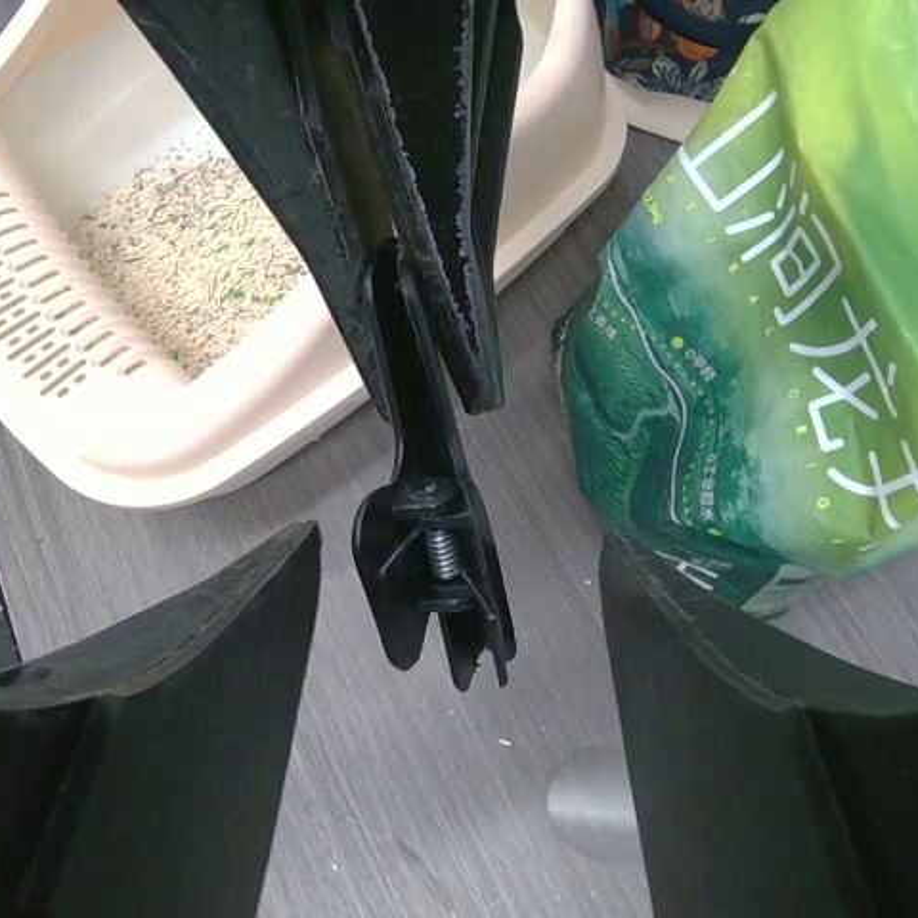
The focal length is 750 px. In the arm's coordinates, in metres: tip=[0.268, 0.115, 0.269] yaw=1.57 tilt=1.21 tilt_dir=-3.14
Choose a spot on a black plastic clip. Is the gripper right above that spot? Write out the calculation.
Black plastic clip: at (423, 540)
Going straight down, the gripper lands at: (457, 548)
Gap right in the image ≈ -0.006 m
Gap up in the image ≈ -0.002 m
Image right, in the arm's axes = (cos(yaw), sin(yaw)) = (cos(1.57), sin(1.57)) = (0.001, 1.000)
Image up, in the arm's axes = (-sin(yaw), cos(yaw)) = (-1.000, 0.001)
Move = gap right × image right + gap up × image up = -0.006 × (0.001, 1.000) + (-0.002) × (-1.000, 0.001) = (0.002, -0.006) m
New position = tip + move = (0.268, 0.115) + (0.002, -0.006) = (0.270, 0.109) m
Length of the move = √(0.002² + (-0.006)²) = 0.006 m
Lined up (within 0.02 m)? 0.006 < 0.02, so yes
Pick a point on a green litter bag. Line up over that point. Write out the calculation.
Green litter bag: at (798, 393)
Going straight down, the gripper lands at: (457, 548)
Gap right in the image ≈ 0.119 m
Gap up in the image ≈ 0.079 m
Image right, in the arm's axes = (cos(yaw), sin(yaw)) = (cos(1.57), sin(1.57)) = (0.001, 1.000)
Image up, in the arm's axes = (-sin(yaw), cos(yaw)) = (-1.000, 0.001)
Move = gap right × image right + gap up × image up = 0.119 × (0.001, 1.000) + 0.079 × (-1.000, 0.001) = (-0.079, 0.119) m
New position = tip + move = (0.268, 0.115) + (-0.079, 0.119) = (0.189, 0.234) m
Length of the move = √((-0.079)² + 0.119²) = 0.143 m
Already lined up (within 0.02 m)? 0.143 ≥ 0.02, so no
